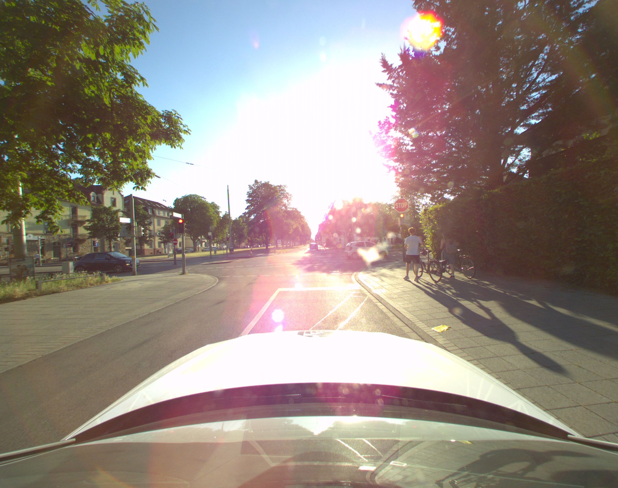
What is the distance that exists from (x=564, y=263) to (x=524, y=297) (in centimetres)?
168

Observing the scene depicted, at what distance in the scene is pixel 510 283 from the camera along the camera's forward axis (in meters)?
6.51

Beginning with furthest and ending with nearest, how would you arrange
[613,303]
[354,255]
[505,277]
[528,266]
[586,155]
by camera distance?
1. [354,255]
2. [505,277]
3. [528,266]
4. [586,155]
5. [613,303]

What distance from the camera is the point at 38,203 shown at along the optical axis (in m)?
8.54

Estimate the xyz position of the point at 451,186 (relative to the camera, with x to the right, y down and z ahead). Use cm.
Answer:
(745, -301, 1248)

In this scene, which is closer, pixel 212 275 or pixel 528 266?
pixel 528 266

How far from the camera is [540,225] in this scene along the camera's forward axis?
20.0ft

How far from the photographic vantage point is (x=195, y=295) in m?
6.99

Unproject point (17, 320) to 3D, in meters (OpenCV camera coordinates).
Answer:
(-6.06, 1.58, 4.73)

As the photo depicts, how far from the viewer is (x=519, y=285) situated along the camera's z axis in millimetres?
6227

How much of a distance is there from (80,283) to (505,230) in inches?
581

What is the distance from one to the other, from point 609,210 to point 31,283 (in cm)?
1794

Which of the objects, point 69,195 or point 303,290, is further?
point 69,195

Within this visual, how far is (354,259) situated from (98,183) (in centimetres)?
1562

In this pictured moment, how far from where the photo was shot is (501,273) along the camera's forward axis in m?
7.73

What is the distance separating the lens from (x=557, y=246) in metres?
5.74

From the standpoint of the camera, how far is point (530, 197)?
245 inches

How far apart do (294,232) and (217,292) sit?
66629 mm

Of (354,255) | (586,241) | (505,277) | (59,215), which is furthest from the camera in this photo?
(354,255)

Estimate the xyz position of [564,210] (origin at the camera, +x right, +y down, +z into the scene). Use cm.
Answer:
(594, -74, 546)

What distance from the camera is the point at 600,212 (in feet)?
15.8

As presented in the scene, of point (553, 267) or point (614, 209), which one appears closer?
point (614, 209)

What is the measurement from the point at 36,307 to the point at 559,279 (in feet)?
43.1
